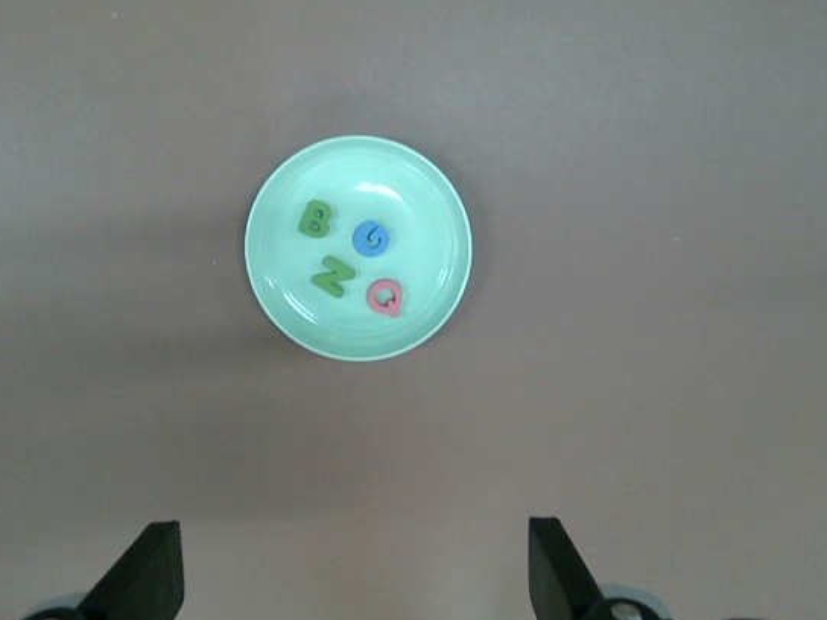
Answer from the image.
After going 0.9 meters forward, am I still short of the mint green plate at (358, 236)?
No.

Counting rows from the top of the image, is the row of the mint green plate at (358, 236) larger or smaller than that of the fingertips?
Smaller.

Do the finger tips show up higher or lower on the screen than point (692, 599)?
Higher.

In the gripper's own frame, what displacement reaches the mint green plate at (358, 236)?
Left 0.018 meters, then up 0.088 meters, then forward 0.375 meters.

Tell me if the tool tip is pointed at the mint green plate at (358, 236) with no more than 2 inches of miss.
No.

